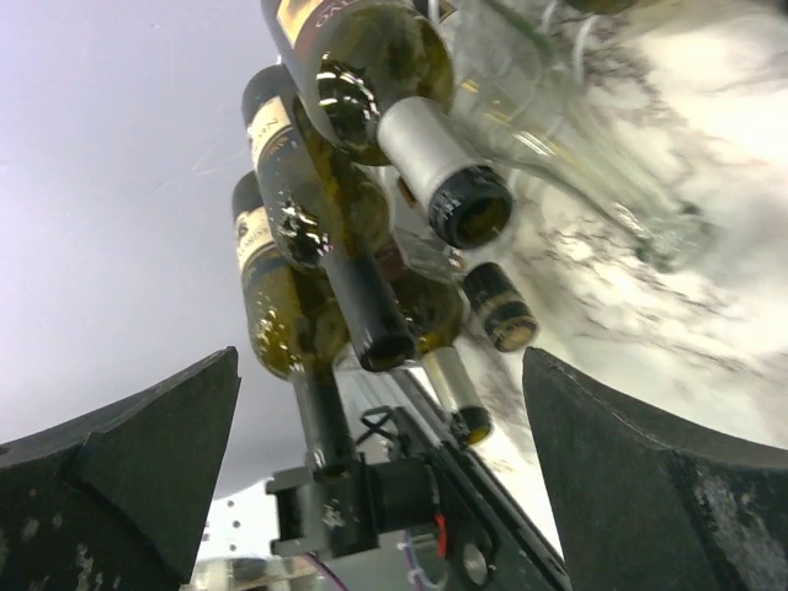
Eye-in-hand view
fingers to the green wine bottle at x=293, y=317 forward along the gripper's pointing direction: 12 cm.
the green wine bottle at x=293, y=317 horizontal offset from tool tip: Left: 7 cm.
